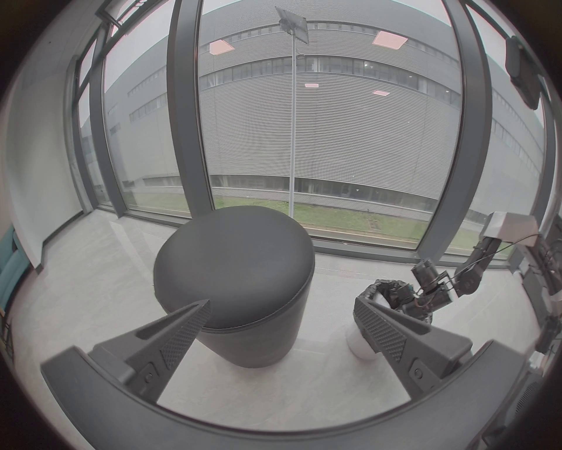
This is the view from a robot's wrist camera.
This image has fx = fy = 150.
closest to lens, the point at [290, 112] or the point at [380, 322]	The point at [380, 322]
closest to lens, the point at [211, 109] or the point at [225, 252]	The point at [225, 252]
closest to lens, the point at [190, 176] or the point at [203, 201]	The point at [190, 176]
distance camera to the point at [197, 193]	0.80m
